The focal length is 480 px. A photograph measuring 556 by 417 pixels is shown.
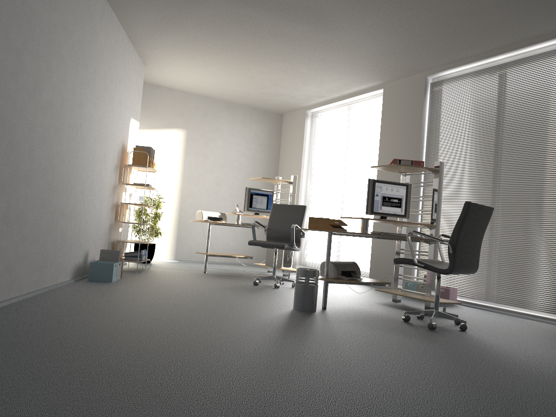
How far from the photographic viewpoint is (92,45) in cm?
483

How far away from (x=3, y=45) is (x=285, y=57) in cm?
392

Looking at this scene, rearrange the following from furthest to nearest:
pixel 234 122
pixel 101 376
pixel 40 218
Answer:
1. pixel 234 122
2. pixel 40 218
3. pixel 101 376

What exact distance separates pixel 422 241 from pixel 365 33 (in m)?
2.47

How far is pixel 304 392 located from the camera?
82.4 inches

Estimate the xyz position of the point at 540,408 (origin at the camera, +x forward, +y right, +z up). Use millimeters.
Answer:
(2149, 1172, -891)

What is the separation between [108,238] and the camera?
6103 millimetres

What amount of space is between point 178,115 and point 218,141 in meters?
0.84

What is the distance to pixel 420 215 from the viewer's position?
6.45 meters

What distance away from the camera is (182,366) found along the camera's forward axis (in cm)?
232

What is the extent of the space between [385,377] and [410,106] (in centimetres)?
497

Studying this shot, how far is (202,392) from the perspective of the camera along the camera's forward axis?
1.98 m

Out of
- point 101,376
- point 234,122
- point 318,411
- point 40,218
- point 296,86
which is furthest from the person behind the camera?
point 234,122

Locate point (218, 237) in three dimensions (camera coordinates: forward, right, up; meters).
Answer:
(8.82, -1.10, -0.52)

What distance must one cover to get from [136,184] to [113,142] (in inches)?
24.0

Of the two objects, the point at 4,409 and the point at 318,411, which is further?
the point at 318,411

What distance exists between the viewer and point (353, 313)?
14.4 ft

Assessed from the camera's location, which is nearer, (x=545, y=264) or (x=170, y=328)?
(x=170, y=328)

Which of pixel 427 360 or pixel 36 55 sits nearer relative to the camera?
pixel 427 360

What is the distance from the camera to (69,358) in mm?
2295

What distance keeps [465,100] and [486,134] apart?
0.57 meters

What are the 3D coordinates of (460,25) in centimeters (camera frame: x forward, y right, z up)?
(505, 191, 192)

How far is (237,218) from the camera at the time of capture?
7172 mm
